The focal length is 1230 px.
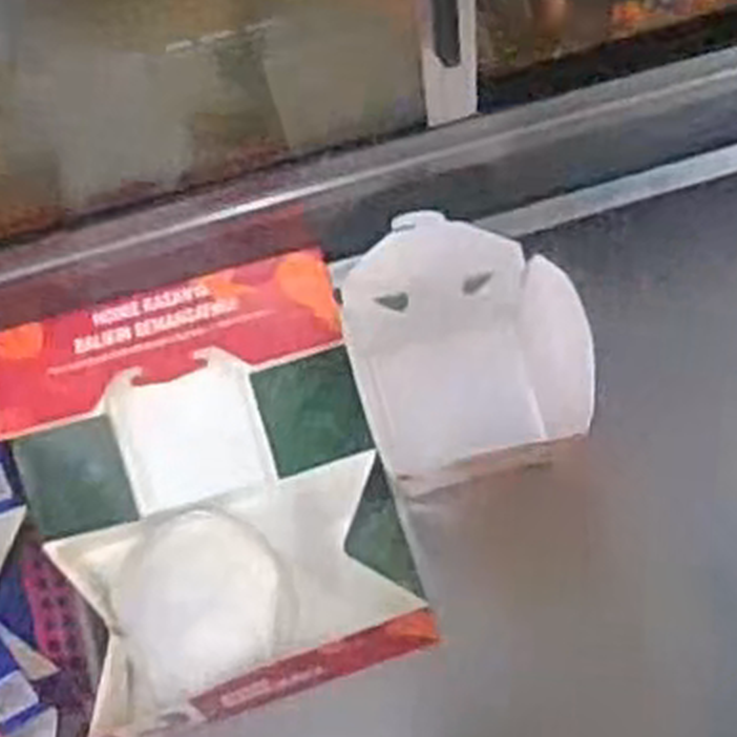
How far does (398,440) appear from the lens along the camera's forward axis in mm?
682

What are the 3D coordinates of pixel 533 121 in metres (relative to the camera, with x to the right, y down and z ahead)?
(0.081, -0.120, 0.592)

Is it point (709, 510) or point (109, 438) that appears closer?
point (109, 438)

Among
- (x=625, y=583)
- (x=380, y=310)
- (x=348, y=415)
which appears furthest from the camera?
(x=625, y=583)

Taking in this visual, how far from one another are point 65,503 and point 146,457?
0.158ft

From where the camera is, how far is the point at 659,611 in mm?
732

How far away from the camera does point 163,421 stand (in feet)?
2.061

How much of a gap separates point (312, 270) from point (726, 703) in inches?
14.20

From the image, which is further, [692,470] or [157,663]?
[692,470]

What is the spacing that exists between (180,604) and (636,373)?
0.298 metres

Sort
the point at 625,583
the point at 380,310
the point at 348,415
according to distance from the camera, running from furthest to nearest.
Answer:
the point at 625,583
the point at 380,310
the point at 348,415

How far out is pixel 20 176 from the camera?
74.6 cm

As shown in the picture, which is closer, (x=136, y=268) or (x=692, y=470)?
(x=136, y=268)

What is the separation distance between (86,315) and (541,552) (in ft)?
0.997

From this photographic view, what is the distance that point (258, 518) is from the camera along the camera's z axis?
675mm

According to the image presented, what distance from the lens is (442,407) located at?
0.679 m

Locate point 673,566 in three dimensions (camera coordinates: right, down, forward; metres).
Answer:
(0.185, 0.120, 0.732)

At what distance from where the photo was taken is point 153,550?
2.112 ft

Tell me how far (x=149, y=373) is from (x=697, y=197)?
32.9cm

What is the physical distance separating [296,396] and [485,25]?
0.676 feet

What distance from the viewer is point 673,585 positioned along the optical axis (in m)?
0.731

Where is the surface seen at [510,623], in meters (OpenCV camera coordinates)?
(0.087, 0.155, 0.741)

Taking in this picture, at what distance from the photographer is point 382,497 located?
643mm
